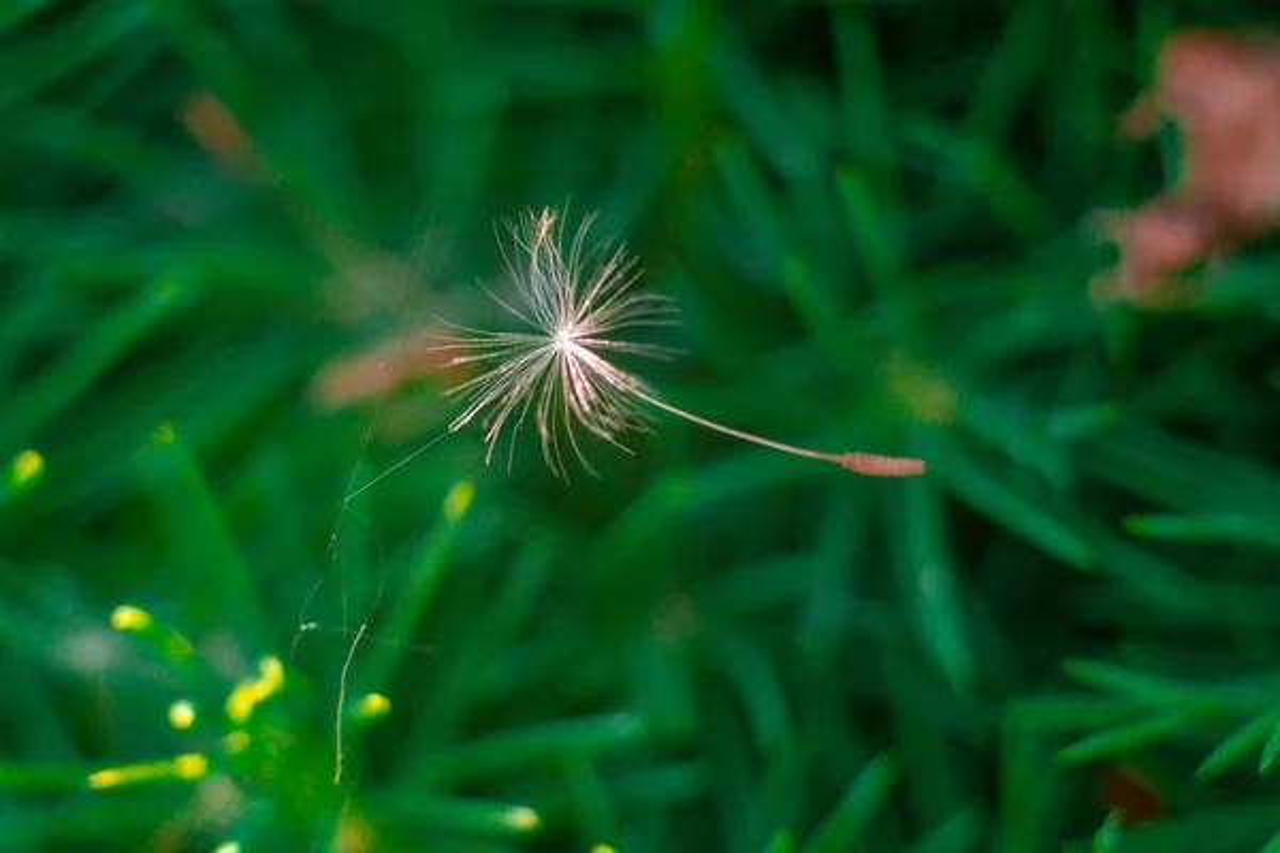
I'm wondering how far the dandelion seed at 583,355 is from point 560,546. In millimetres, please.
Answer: 15 mm.
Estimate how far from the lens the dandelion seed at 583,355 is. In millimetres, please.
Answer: 63 mm.
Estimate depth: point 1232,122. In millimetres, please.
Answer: 70 mm.
